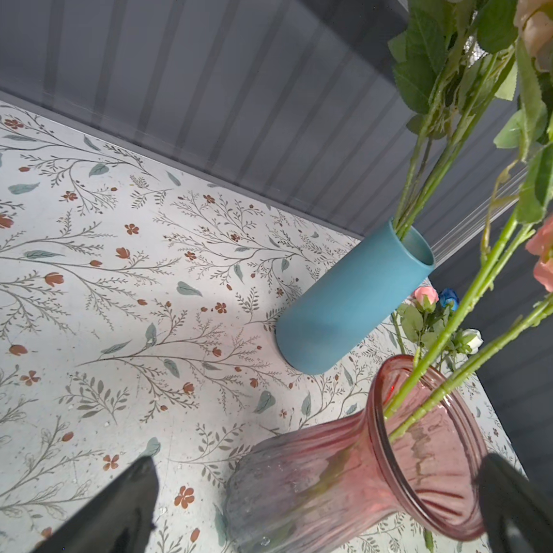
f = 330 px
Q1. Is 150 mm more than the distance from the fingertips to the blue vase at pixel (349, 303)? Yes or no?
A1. no

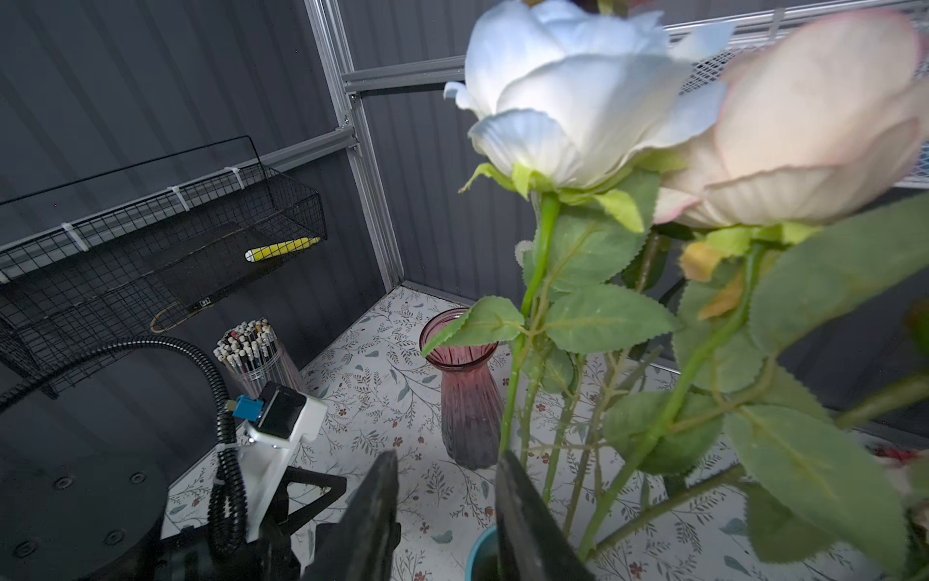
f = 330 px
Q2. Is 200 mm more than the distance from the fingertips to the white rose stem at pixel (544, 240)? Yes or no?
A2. yes

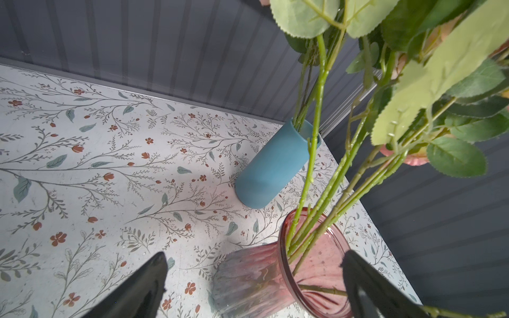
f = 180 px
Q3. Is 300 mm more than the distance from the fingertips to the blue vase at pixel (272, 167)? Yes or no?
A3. yes

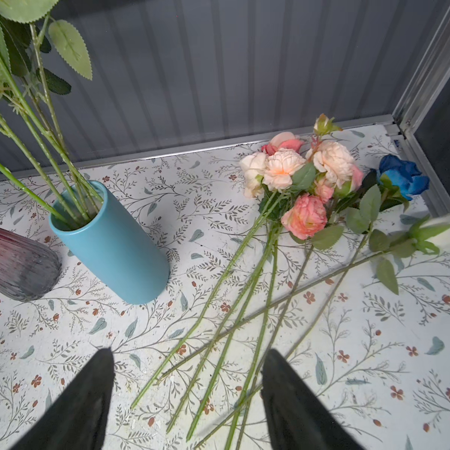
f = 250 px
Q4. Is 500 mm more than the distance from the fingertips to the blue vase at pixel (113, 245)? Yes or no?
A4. yes

